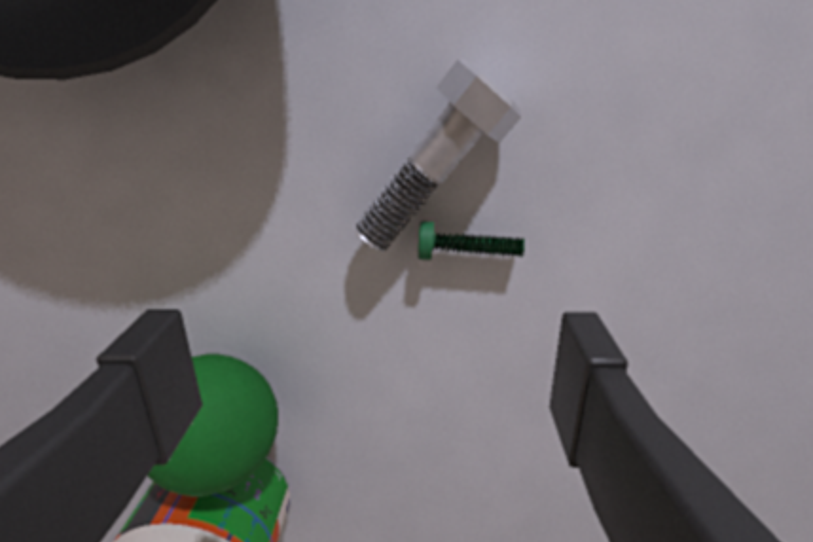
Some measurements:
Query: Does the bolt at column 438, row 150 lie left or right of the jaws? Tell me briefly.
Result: Hmm, right.
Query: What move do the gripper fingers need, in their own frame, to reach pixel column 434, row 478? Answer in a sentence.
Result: The fingertips need to go 2 cm to the right, 14 cm down and 11 cm forward.
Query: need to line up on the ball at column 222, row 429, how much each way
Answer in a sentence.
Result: Move 6 cm to the left and 7 cm down to align with the ball at column 222, row 429.
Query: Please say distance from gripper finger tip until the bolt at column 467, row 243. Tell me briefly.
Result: Around 10 cm to the bolt at column 467, row 243.
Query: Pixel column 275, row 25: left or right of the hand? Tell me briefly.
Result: Pixel column 275, row 25? left.
